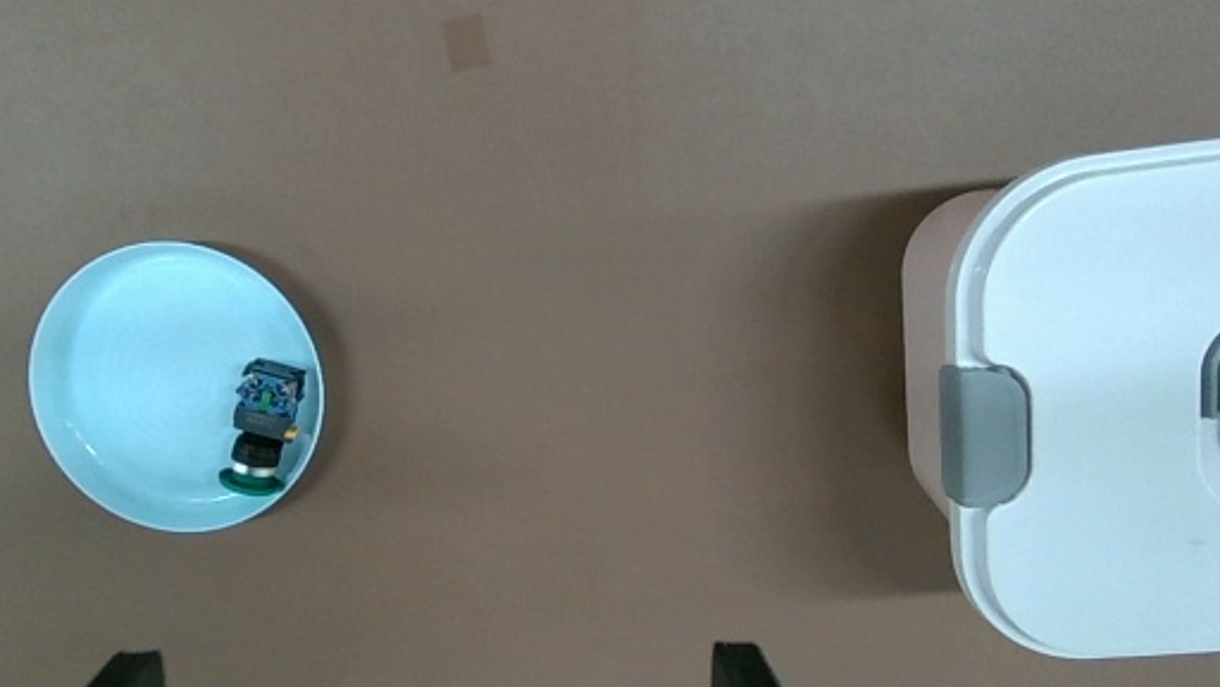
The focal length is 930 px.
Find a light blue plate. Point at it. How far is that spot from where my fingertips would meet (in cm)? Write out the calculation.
Where the fingertips would meet: pixel (445, 663), depth ≈ 16.4 cm
Light blue plate: pixel (148, 337), depth ≈ 58.2 cm
Forward = object depth − fingertip depth = 58.2 − 16.4 = 41.8 cm
Right of the fingertips ≈ -21.3 cm
Down from the fingertips ≈ -4.7 cm
Total distance = √(forward² + right² + down²) = √(41.8² + (-21.3)² + (-4.7)²) = 47.1 cm
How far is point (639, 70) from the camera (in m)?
0.54
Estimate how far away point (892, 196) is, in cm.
54.7
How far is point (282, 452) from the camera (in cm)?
58.1
